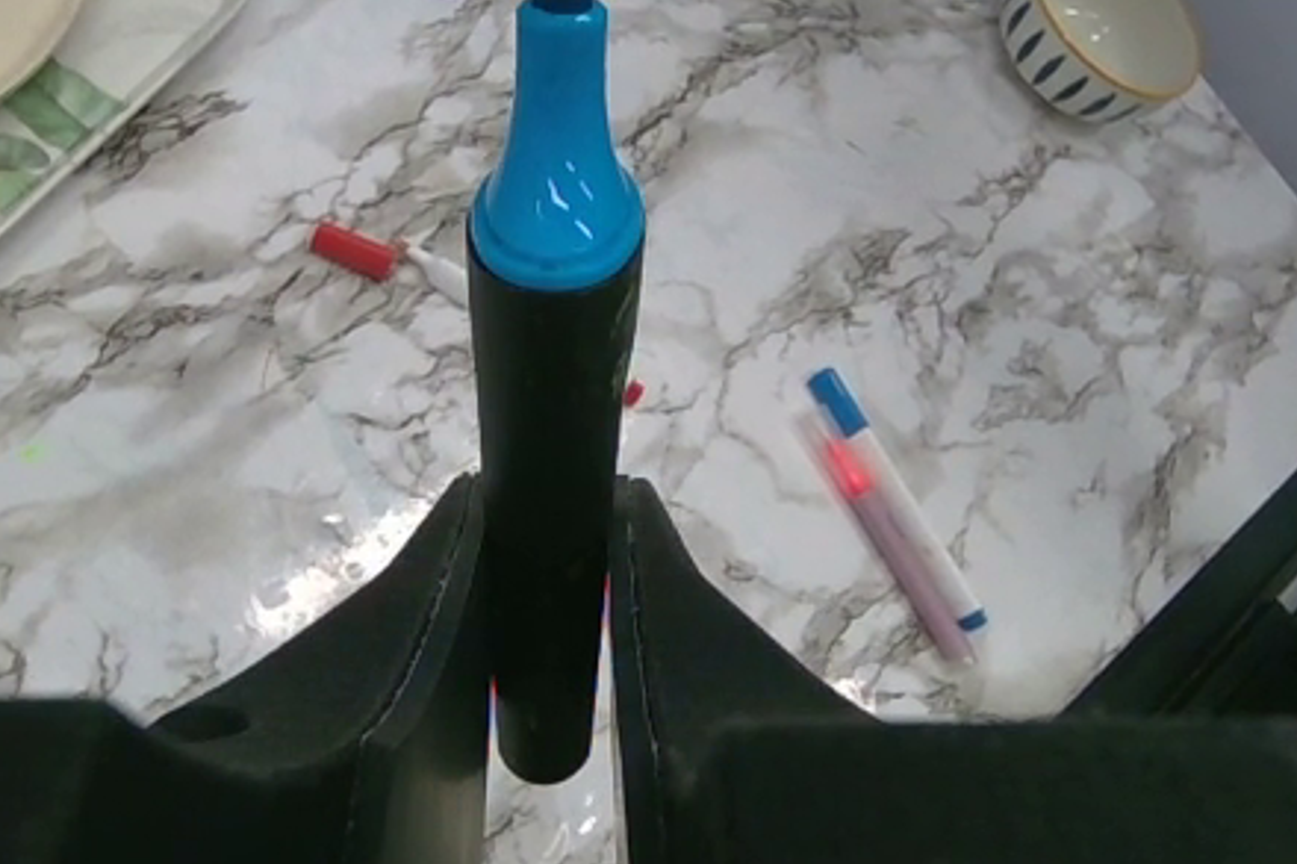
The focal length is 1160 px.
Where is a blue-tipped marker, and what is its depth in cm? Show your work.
Pixel: (546, 316)
Endpoints: (476, 359), (629, 359)
Size in pixels = 629 - 476 = 153 px
True size: about 1.5 cm
Distance = focal length * true size / size in pixels = 1160 * 1.5 / 153 = 11.4 cm
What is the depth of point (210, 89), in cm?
44.3
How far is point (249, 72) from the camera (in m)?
0.452
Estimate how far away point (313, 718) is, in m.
0.075
